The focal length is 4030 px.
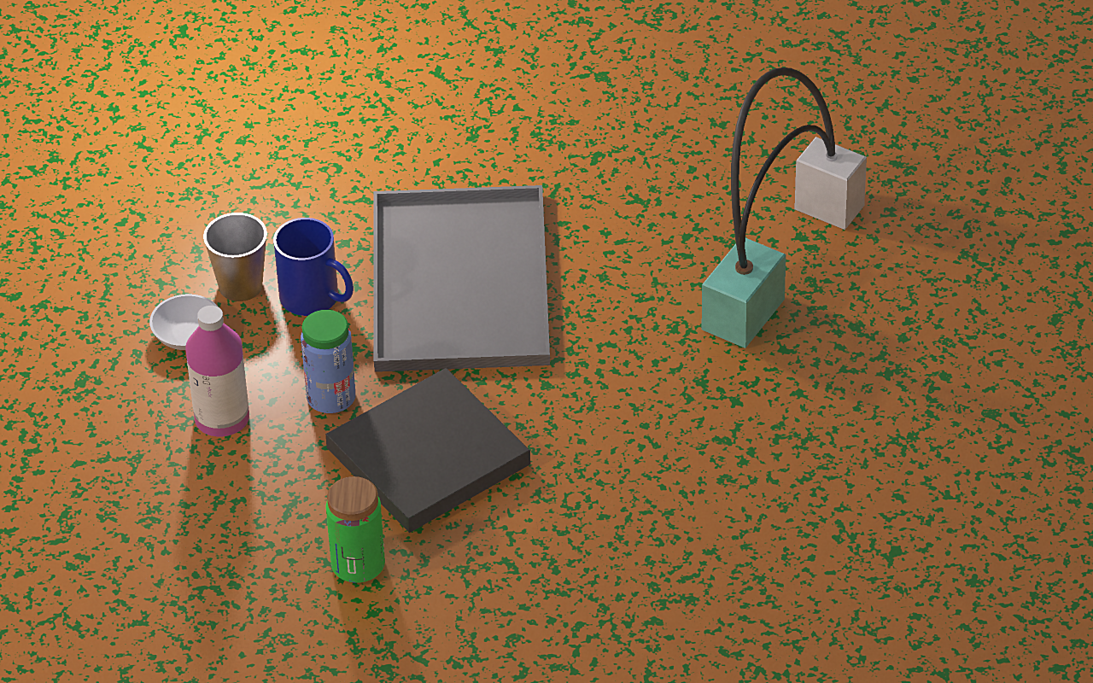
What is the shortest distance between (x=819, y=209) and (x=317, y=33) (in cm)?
75.6

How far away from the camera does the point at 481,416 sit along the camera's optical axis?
4.892 m

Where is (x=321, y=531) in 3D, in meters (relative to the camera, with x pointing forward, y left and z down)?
(4.804, 0.269, 0.227)

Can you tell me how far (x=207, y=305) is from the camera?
5038mm

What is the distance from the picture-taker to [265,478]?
4865mm

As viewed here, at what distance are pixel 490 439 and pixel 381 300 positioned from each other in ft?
0.978

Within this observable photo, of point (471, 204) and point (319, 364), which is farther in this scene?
point (471, 204)

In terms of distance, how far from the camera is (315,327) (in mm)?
4859

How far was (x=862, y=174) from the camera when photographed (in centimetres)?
511.4

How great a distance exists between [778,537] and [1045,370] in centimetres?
43.2

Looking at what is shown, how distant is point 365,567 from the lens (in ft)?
15.492

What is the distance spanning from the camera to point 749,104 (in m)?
4.925

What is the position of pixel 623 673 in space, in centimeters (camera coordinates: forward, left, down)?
(464.4, -8.9, 38.3)

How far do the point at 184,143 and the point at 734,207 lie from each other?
789 millimetres

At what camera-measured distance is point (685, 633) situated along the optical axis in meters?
4.682

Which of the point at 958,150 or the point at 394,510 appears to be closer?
the point at 394,510
